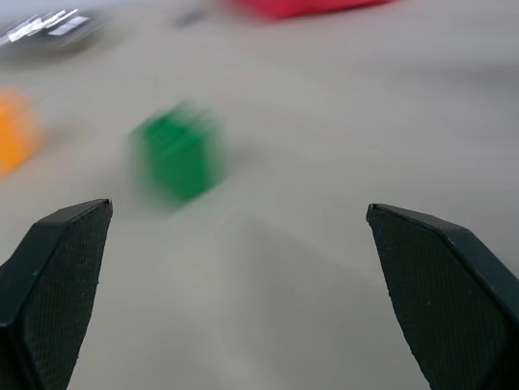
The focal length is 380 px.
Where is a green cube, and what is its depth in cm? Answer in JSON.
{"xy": [177, 151], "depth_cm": 18.8}
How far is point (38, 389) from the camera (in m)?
0.063
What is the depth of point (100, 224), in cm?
9.6
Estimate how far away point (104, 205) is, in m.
0.100
